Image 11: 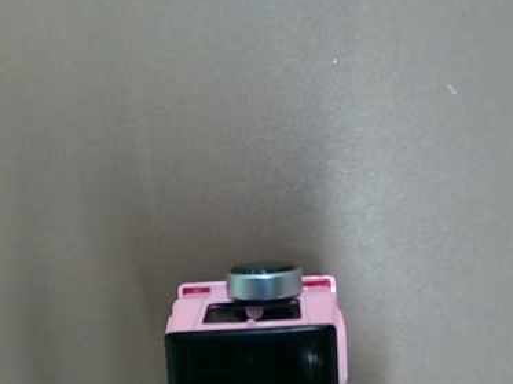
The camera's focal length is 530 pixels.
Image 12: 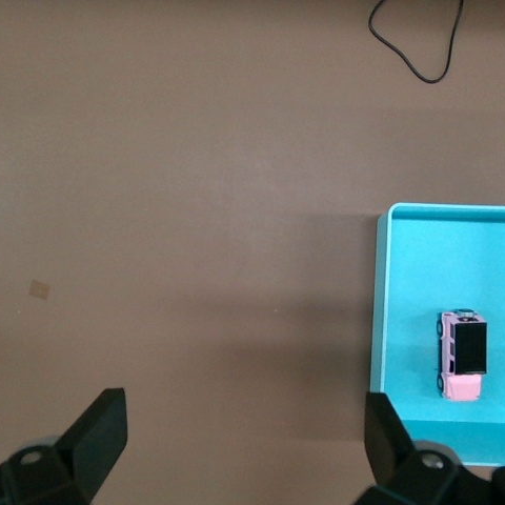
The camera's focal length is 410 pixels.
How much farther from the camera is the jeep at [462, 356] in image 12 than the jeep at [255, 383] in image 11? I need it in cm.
40.4

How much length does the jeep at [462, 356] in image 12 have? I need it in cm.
12.5

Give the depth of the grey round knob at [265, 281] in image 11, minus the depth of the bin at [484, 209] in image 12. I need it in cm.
-33.0

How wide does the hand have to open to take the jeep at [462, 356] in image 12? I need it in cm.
6.0

